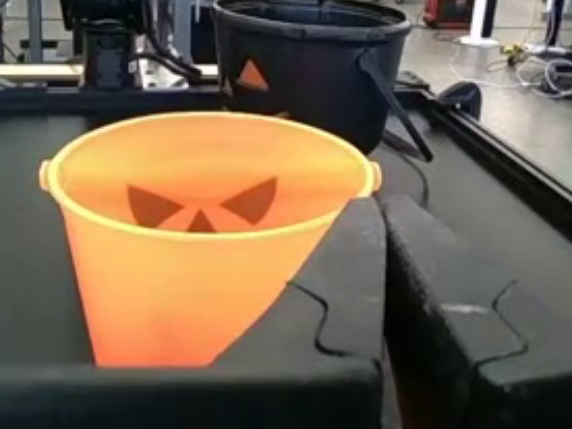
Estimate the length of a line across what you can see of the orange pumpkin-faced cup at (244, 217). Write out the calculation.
Physical span ≈ 13.6 cm
Endpoints: (75, 271), (379, 175)
Apparent span = √((379 - 75)² + (271 - 175)²) = 319 px
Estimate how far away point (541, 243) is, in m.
0.501
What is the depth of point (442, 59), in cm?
440.9
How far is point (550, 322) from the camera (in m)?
0.067
